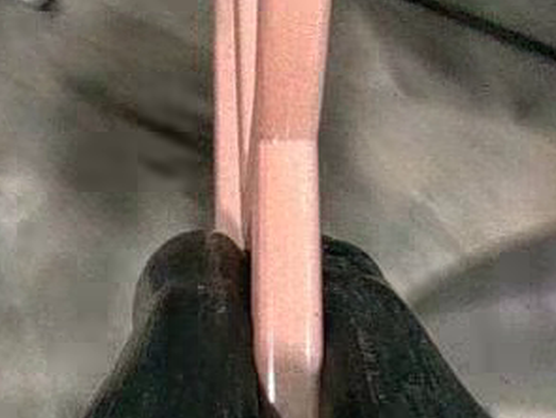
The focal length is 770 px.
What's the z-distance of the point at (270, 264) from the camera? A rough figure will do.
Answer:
7 cm
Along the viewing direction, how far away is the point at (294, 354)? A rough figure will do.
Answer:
7 cm
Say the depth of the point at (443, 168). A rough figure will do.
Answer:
102 cm
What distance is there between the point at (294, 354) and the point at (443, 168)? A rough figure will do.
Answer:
98 cm
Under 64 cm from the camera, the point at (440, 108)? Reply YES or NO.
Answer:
NO
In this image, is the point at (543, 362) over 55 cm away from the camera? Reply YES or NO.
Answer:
NO
